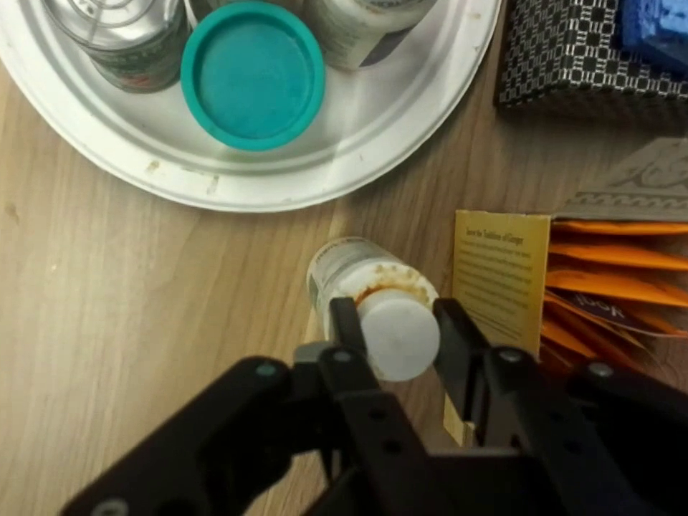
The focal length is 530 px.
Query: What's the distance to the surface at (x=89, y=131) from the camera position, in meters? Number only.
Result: 0.208
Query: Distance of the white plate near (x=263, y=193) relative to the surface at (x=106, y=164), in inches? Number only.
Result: 2.6
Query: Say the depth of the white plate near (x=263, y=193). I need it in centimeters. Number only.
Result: 22.2
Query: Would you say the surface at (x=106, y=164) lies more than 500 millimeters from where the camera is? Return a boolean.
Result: false
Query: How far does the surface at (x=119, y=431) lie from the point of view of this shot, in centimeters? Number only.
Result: 24.4
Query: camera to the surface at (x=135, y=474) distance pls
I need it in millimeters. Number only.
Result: 85
